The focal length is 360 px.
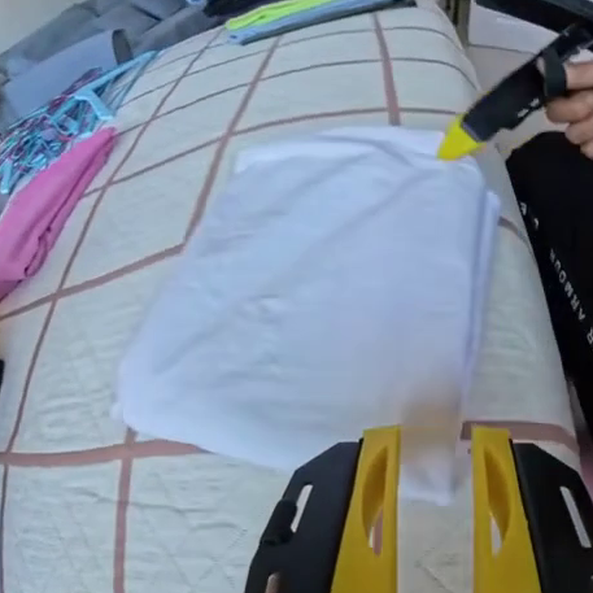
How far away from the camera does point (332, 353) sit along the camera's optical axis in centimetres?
22.9

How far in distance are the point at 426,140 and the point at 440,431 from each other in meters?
0.279

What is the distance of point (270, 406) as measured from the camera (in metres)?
0.220

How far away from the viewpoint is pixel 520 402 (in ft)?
0.619

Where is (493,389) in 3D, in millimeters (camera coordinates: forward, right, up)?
(196, 120, -53)

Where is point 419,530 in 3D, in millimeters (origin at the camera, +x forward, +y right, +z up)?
(157, 62, -122)

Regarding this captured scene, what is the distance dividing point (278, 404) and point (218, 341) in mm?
68

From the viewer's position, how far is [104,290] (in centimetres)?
37.2

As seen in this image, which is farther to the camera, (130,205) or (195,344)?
(130,205)

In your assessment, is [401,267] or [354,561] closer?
[354,561]

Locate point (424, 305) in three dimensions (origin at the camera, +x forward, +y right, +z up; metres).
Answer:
(0.235, 0.084, -0.004)

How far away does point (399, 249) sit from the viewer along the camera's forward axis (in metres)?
0.265

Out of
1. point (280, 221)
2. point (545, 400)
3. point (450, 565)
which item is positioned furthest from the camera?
point (280, 221)

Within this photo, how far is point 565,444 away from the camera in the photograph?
0.176m

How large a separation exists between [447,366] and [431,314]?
0.128ft

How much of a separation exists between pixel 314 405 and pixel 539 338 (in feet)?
0.530

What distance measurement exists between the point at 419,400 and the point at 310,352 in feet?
0.249

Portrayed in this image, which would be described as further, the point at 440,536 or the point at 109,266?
the point at 109,266

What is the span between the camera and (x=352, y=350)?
0.227 m

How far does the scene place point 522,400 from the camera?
0.189 metres

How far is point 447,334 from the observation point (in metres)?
0.221

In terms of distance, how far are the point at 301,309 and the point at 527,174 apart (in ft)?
1.066

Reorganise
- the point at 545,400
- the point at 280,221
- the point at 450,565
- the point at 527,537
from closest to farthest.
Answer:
the point at 527,537, the point at 450,565, the point at 545,400, the point at 280,221
